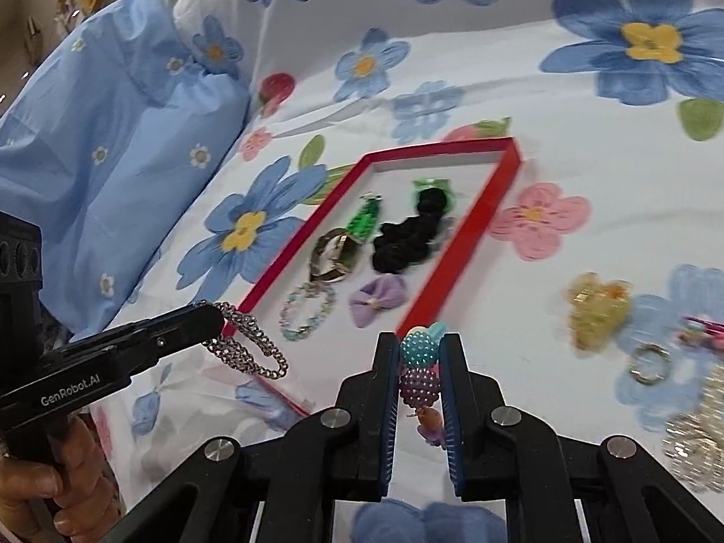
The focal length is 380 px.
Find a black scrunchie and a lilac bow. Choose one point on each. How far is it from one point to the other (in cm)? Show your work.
Black scrunchie: pixel (401, 246), depth ~ 32.2 cm
Lilac bow: pixel (388, 291), depth ~ 29.8 cm
Offset in the image plane ~ 3.6 cm
Depth offset = 32.2 - 29.8 = 2.4 cm
Straight-line distance = sqrt(offset in the image plane**2 + depth offset**2) = sqrt(3.6**2 + 2.4**2) = 4.3 cm
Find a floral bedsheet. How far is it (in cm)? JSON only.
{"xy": [649, 3], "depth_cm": 35.0}
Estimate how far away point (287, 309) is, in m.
0.362
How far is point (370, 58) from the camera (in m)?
0.560
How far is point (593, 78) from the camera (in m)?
0.362
